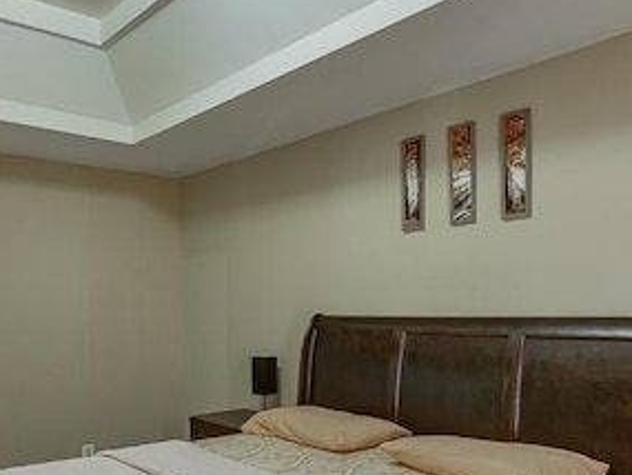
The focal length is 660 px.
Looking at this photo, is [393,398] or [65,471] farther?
[393,398]

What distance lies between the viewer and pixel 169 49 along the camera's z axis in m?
3.61

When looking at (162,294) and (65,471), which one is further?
(162,294)

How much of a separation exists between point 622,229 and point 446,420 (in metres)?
1.11

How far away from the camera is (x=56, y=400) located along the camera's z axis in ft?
15.0

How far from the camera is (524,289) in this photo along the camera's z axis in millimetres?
3002

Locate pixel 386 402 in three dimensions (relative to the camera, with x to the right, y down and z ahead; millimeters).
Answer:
(361, 848, 3269)

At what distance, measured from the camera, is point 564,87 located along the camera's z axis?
116 inches

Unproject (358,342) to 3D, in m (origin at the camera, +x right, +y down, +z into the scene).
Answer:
(0.23, 0.58, 3.54)

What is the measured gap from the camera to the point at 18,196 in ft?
15.0

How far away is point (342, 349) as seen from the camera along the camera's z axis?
362cm

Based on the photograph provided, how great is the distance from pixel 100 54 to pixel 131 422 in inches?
105

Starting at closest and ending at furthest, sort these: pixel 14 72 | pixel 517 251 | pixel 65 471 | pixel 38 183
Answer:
pixel 65 471, pixel 517 251, pixel 14 72, pixel 38 183

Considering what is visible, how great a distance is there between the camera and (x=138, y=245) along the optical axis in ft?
16.8

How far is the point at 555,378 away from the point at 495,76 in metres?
1.45

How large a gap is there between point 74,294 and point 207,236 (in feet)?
3.51

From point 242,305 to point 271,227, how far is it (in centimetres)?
64

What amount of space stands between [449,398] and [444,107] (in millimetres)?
1455

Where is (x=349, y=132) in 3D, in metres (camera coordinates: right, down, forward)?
(0.19, -0.59, 3.95)

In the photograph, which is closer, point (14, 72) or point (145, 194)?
point (14, 72)

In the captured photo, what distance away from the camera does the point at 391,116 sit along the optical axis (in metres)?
3.69

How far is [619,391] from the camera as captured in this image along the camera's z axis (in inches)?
94.2

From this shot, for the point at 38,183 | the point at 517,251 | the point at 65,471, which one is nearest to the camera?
the point at 65,471
